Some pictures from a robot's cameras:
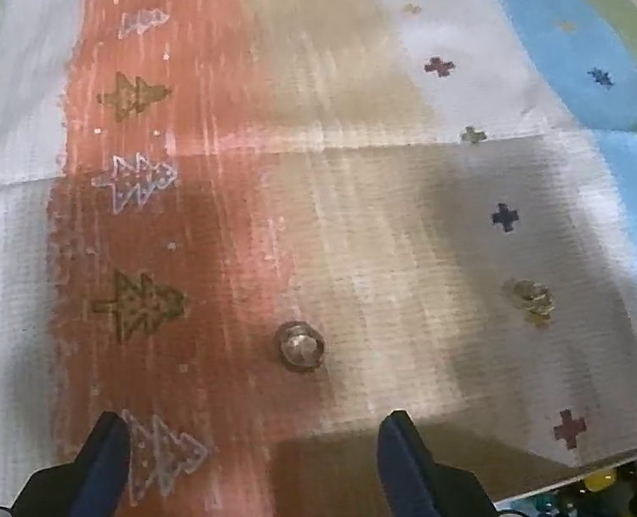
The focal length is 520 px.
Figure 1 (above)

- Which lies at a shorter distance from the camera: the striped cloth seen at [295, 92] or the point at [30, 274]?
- the point at [30, 274]
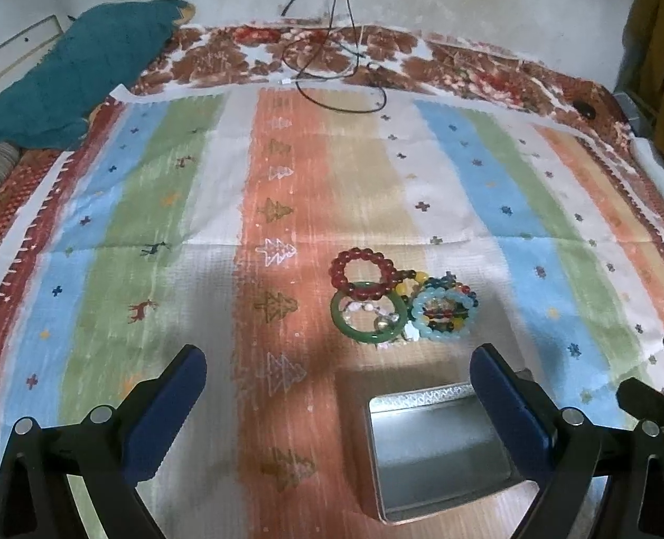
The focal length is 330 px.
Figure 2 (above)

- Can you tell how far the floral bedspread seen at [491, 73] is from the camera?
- approx. 73.8 centimeters
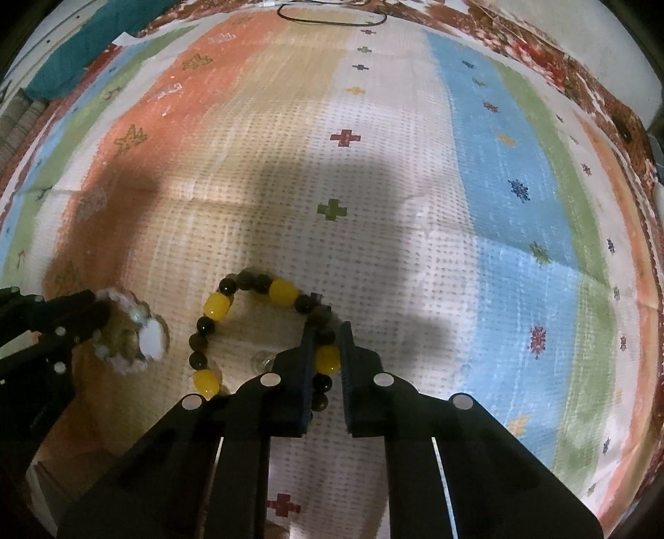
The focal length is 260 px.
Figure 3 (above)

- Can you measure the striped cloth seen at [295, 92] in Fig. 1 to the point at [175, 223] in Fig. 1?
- approx. 11.0 centimeters
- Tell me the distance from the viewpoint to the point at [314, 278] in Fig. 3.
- approx. 12.6 centimeters
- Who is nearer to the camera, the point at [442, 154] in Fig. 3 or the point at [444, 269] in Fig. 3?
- the point at [444, 269] in Fig. 3
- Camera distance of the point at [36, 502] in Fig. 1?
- approx. 7.4 centimeters
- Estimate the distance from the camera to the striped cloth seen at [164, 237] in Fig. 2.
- approx. 34.0 centimeters
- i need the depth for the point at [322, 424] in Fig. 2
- approx. 24.4 centimeters
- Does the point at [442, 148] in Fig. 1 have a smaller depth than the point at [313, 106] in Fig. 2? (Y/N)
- Y
